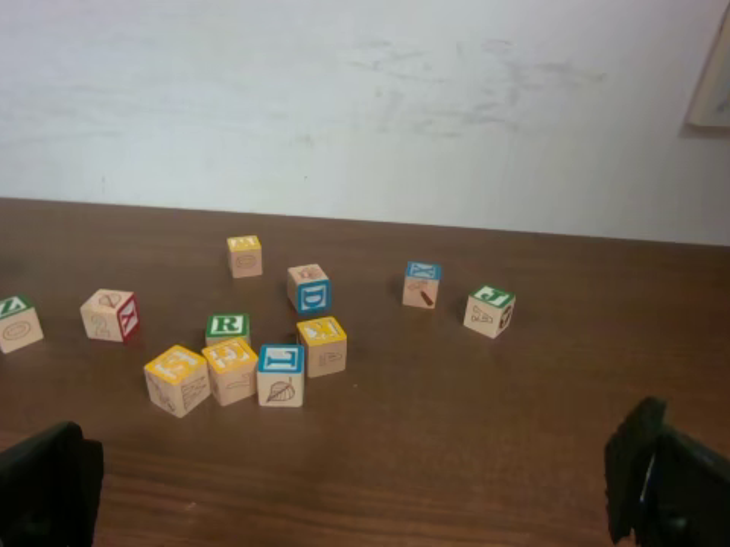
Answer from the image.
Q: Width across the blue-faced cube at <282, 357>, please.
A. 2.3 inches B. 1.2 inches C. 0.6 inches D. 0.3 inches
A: B
